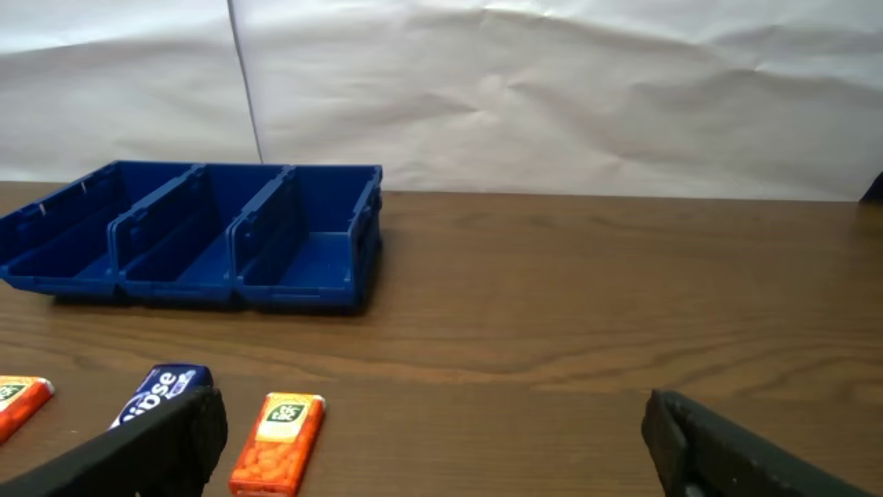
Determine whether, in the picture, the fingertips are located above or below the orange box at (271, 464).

Above

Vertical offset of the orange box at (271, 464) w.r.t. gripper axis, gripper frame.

Down: 14.9 cm

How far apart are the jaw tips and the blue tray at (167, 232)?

41.0 cm

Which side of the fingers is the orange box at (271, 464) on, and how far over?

Left: 9.6 cm

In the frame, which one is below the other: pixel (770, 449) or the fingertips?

Pixel (770, 449)

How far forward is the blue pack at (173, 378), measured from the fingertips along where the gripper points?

14.3 cm

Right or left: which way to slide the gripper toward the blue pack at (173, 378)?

Left

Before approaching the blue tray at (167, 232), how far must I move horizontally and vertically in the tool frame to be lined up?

Left: 25.9 cm, then down: 10.8 cm

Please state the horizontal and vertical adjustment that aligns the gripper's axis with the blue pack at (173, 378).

Left: 17.8 cm, then down: 13.9 cm

